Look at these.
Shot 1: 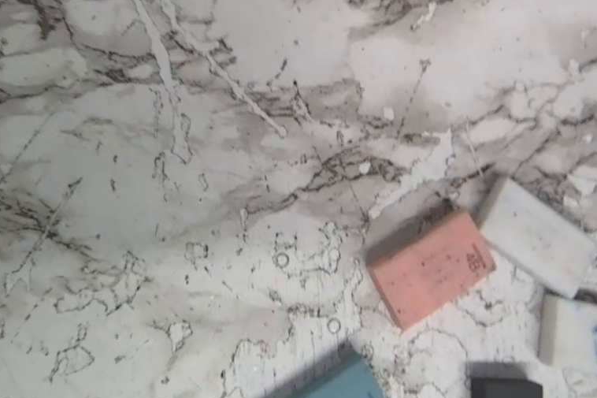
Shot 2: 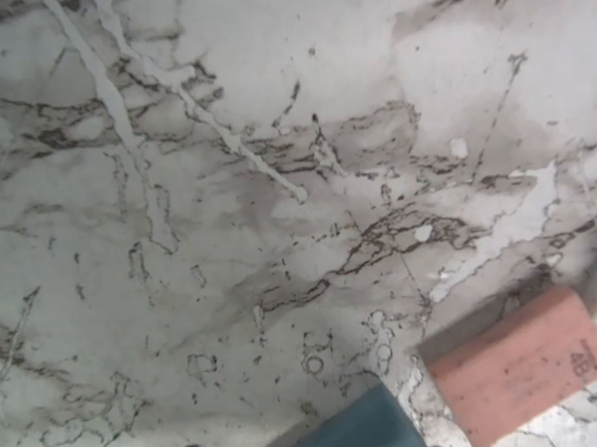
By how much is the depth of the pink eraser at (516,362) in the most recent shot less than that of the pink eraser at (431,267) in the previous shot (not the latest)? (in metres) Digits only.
0.09
